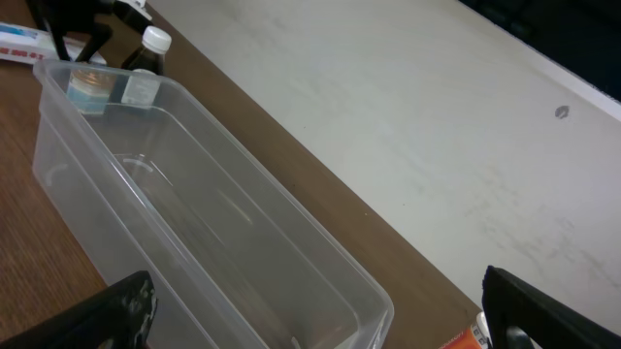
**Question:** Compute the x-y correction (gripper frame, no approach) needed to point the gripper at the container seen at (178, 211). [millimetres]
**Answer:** Left 139 mm, down 104 mm.

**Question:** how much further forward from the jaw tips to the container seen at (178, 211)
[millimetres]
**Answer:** ~213 mm.

